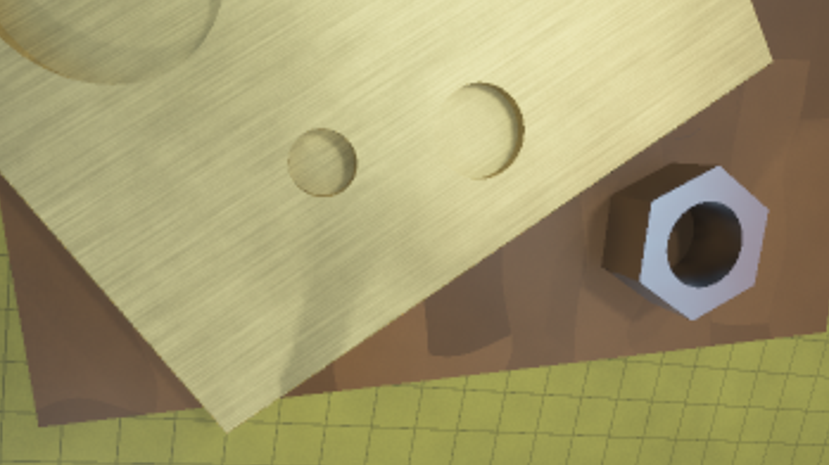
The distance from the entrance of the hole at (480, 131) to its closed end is 0.5 cm.
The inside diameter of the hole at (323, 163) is 1.6 cm.
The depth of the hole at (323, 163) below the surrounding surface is 0.7 cm.
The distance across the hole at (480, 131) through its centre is 2.4 cm.
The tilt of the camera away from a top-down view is 15°.
